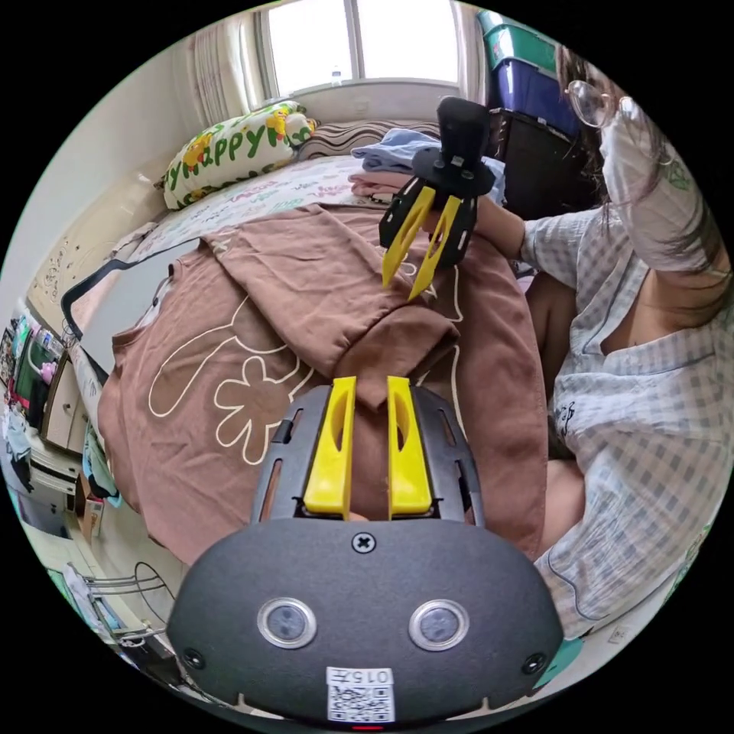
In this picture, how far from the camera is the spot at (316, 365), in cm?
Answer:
approx. 22.0 cm
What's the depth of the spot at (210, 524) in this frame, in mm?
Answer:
approx. 167 mm
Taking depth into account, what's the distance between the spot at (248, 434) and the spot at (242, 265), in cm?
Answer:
approx. 31.4 cm
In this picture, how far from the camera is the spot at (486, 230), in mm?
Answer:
approx. 297 mm
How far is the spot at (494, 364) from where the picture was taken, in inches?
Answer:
approx. 8.3 in
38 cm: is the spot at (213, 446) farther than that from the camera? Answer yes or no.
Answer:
no
